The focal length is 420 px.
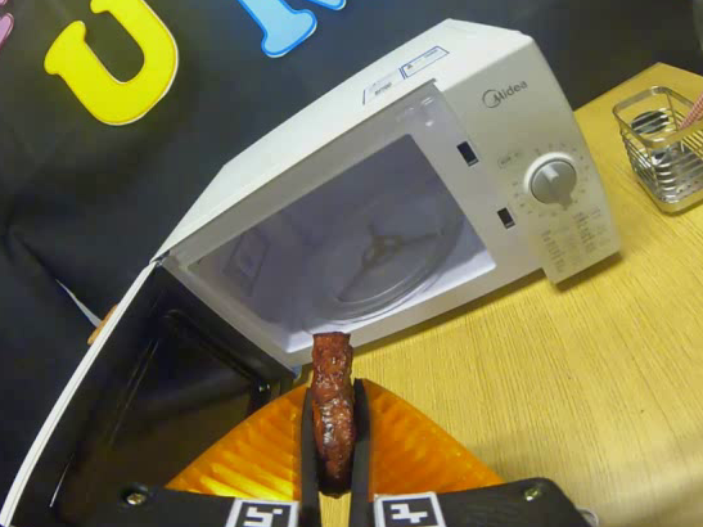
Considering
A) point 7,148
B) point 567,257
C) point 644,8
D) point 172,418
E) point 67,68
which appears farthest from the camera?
point 7,148

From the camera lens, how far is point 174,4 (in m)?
0.571

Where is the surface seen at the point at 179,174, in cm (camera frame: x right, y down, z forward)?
(-34.9, -20.2, 78.4)

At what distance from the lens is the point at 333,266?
56.8 cm

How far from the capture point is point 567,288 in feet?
1.177

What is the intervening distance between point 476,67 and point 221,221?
25.2 cm

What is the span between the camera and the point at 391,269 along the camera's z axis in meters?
0.487

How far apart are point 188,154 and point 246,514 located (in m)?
0.812

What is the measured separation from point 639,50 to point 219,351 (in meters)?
0.755

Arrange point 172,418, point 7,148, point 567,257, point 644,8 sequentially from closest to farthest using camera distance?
1. point 172,418
2. point 567,257
3. point 644,8
4. point 7,148

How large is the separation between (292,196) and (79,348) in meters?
0.935

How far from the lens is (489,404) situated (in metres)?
0.329

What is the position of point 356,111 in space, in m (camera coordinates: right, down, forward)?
(0.005, -0.143, 0.325)

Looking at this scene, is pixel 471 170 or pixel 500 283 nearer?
pixel 471 170

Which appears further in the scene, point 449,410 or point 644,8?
point 644,8

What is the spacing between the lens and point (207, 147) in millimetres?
746

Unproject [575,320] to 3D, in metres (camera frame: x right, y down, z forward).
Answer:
(0.196, 0.062, 0.331)

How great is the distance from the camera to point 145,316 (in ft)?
1.086

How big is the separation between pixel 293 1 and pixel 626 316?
0.683m

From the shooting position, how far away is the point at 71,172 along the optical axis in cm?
79.1

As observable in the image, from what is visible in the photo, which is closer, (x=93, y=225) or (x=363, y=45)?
(x=363, y=45)

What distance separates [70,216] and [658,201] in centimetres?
111.9

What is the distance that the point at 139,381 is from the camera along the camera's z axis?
28.8 centimetres
